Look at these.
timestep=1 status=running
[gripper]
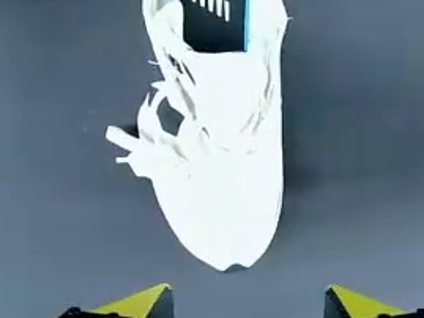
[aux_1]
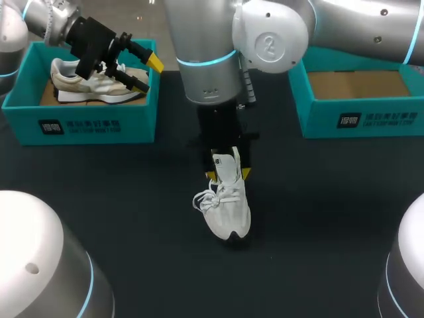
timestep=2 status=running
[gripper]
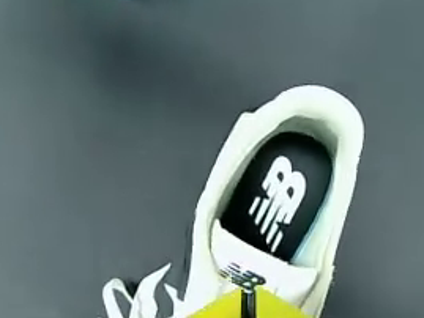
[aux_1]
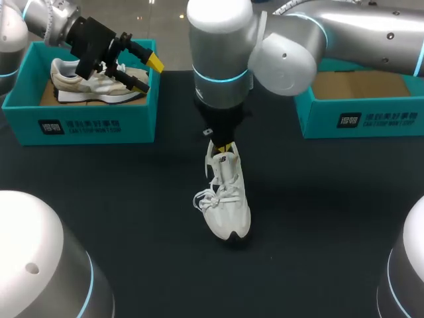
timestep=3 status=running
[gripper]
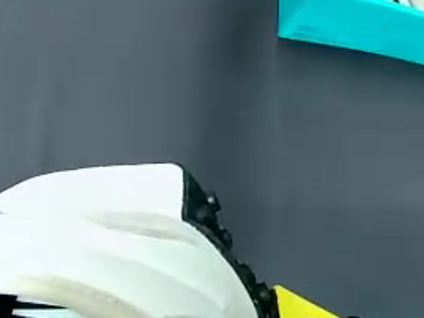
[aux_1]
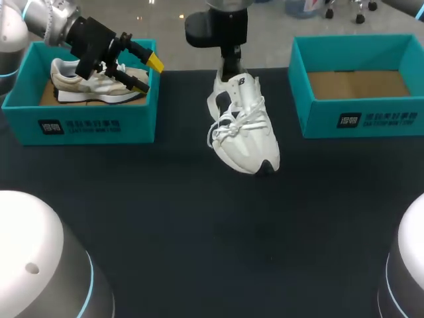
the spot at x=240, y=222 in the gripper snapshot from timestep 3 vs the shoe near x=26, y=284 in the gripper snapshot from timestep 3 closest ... The shoe near x=26, y=284 in the gripper snapshot from timestep 3.
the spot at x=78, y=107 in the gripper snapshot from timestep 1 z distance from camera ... 26.8 cm.
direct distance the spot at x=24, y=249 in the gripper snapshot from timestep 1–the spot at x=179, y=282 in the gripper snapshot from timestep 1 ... 16.1 cm.
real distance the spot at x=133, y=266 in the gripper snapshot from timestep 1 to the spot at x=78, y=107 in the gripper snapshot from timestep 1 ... 15.3 cm.
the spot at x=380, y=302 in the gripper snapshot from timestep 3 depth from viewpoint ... 38.9 cm.
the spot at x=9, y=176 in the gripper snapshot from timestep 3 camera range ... 37.2 cm.
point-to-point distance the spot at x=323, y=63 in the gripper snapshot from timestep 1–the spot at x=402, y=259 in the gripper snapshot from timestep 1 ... 22.8 cm.
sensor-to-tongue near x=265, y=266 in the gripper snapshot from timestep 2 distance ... 14.4 cm.
